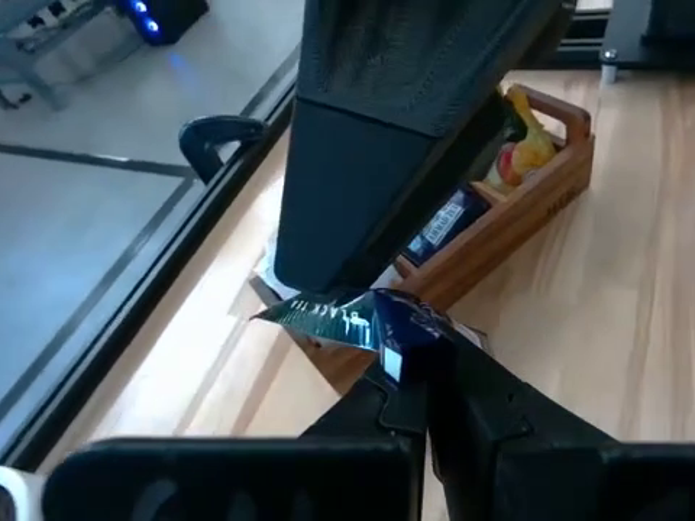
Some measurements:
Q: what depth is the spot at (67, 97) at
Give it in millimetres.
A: 3340 millimetres
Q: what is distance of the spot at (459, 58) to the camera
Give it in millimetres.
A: 82 millimetres
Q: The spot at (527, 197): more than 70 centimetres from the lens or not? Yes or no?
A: no
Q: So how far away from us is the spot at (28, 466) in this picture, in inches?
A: 13.3 inches
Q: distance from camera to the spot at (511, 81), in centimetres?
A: 45.3 centimetres
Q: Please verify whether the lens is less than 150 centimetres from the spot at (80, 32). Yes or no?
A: no
